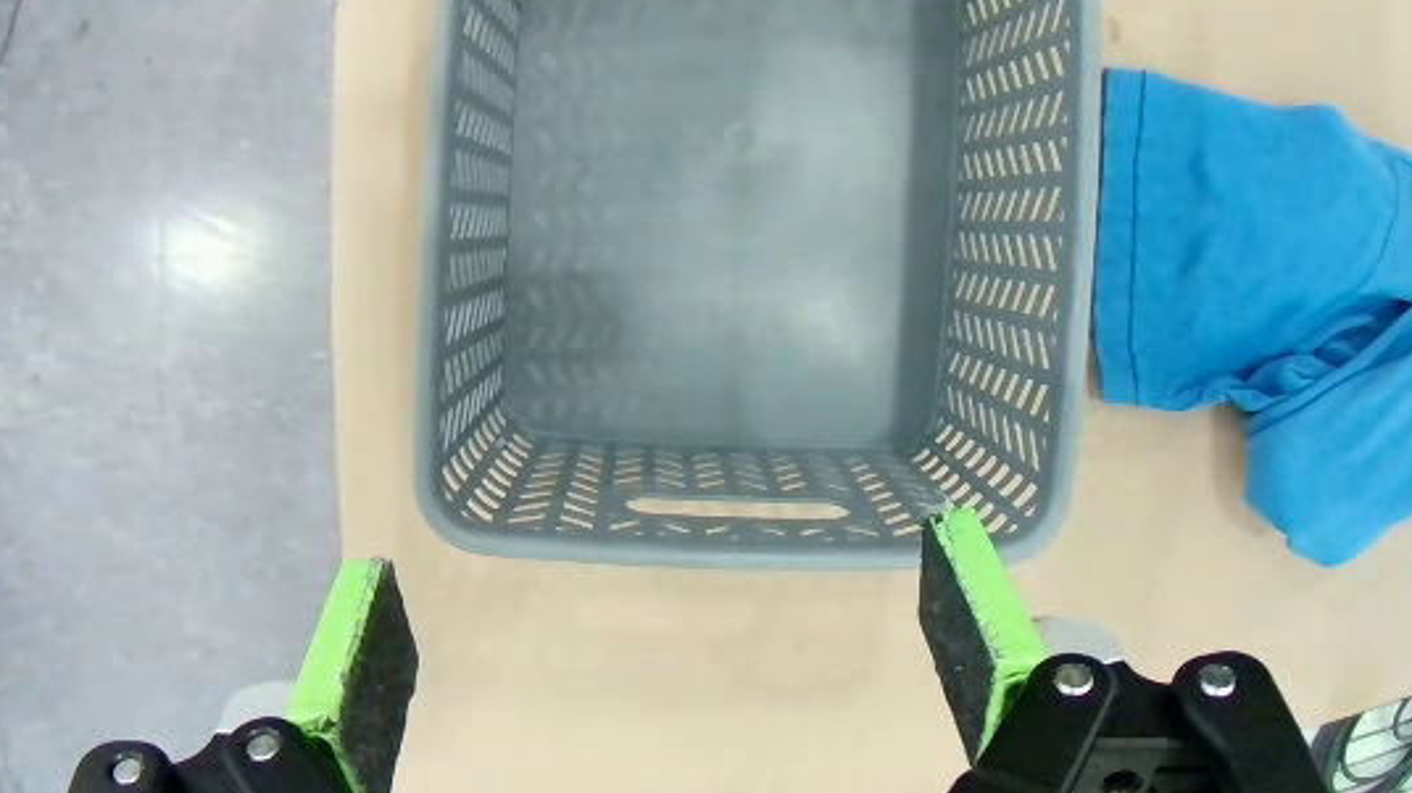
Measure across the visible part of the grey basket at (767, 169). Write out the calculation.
True span ≈ 21.9 cm
Edge pixels: (436, 108), (1094, 138)
Span in the image = √((1094 - 436)² + (138 - 108)²) = 659 px
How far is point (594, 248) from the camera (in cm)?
42.0
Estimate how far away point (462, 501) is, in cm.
31.8
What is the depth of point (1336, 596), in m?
0.453
